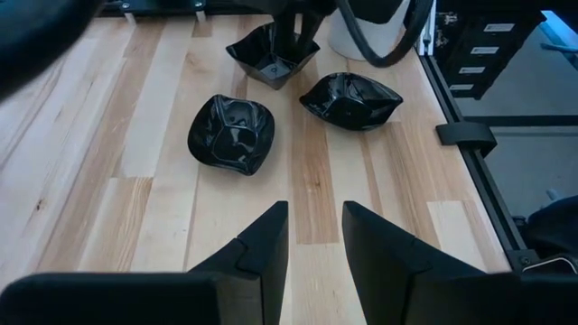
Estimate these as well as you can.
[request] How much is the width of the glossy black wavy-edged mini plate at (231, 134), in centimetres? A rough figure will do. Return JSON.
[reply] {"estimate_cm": 9}
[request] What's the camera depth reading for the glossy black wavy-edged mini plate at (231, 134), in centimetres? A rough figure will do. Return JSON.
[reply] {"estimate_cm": 30}
